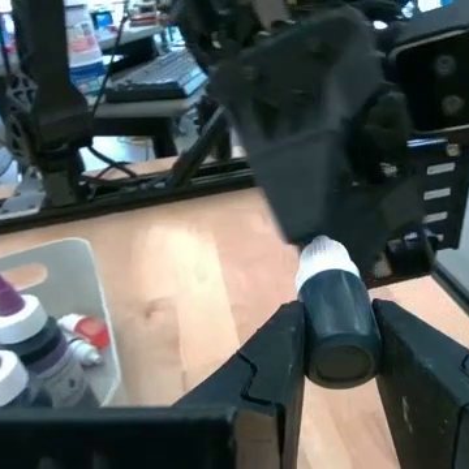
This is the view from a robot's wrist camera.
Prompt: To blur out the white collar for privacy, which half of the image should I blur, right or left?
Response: right

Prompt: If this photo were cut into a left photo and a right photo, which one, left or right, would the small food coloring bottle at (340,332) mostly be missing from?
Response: left

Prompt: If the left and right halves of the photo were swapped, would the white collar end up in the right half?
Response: no

